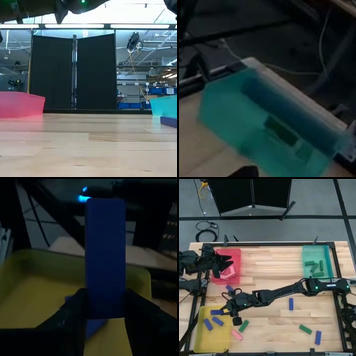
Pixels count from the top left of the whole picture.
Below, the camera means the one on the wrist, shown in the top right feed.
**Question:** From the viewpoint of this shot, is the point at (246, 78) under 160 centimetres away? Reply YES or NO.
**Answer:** YES

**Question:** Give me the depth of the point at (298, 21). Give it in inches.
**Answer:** approx. 162.5 inches

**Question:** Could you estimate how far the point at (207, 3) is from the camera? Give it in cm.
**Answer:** approx. 346.9 centimetres

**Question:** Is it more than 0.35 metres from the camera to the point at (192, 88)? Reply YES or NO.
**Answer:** YES

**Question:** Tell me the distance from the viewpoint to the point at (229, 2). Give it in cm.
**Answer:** approx. 374.3 centimetres

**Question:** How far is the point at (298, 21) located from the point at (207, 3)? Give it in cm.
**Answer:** approx. 109.1 centimetres

